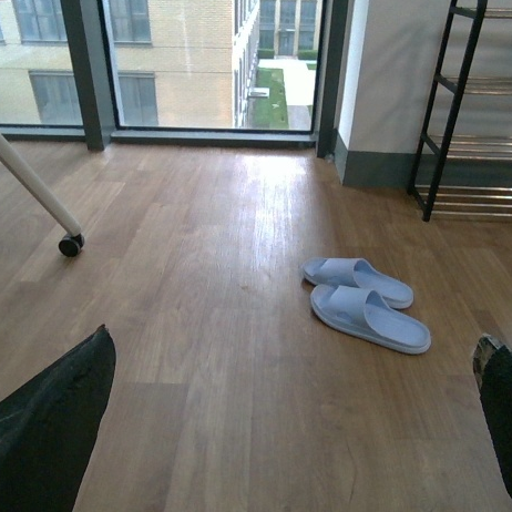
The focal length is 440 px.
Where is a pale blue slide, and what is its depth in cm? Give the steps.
Pixel: (356, 311)
Edge pixels: (310, 295), (430, 336)
Size in the image = sqrt((430 - 310)^2 + (336 - 295)^2) = 127 px
Real size: about 22.9 cm
Distance from the camera = focal length * real size / size in the image = 440 * 22.9 / 127 = 79.3 cm
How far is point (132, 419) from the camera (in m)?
0.657
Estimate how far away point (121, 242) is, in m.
1.097
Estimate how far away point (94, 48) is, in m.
1.555
